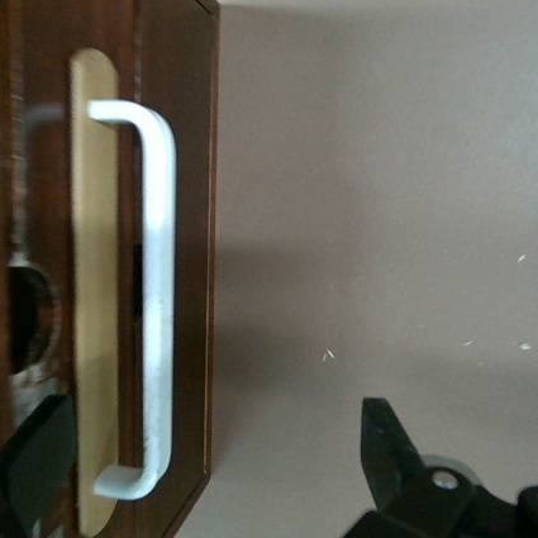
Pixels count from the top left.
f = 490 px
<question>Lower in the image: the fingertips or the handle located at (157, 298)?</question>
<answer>In the image, the fingertips appear lower than the handle located at (157, 298).</answer>
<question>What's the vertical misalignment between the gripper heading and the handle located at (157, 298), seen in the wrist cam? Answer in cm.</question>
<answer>Shift 3.7 cm up to line up.</answer>
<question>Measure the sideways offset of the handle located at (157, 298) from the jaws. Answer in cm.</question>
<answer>That's 2.5 cm to the left.</answer>
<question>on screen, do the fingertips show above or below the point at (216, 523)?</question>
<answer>The fingertips appear above the point at (216, 523) in the picture.</answer>
